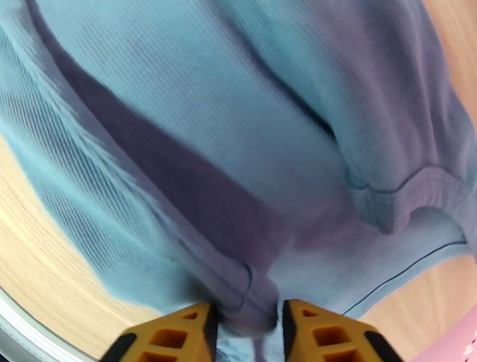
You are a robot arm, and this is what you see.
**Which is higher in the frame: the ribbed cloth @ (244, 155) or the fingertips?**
the ribbed cloth @ (244, 155)

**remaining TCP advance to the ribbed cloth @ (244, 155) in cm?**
2.9

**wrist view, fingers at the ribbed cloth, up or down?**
up

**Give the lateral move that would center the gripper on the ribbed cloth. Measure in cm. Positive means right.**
-0.3

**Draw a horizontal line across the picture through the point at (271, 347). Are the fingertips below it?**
no

